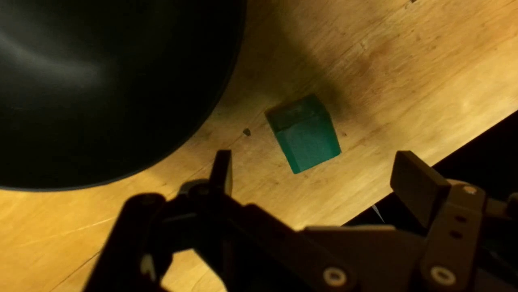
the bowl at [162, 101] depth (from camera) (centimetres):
17
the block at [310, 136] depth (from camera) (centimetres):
20
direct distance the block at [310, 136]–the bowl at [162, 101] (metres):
0.10
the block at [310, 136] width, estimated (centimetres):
4
